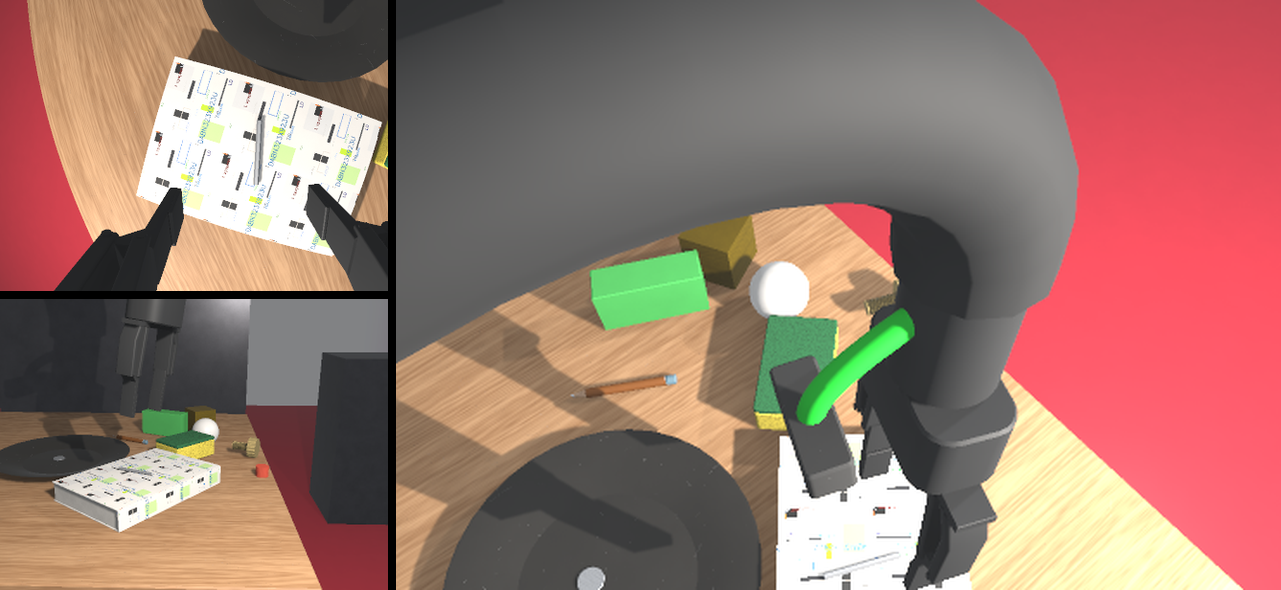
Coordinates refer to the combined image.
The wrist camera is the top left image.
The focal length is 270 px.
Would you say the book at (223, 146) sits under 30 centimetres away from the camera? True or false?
true
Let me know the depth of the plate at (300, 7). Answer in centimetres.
The depth is 25.0 centimetres.
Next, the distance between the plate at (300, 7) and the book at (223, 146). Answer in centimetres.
It comes to 17.0 centimetres.
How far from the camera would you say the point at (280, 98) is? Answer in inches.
The depth is 9.4 inches.
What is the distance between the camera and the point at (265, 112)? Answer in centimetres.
The depth is 24.3 centimetres.
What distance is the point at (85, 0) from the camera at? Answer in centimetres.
Approximately 30.7 centimetres.
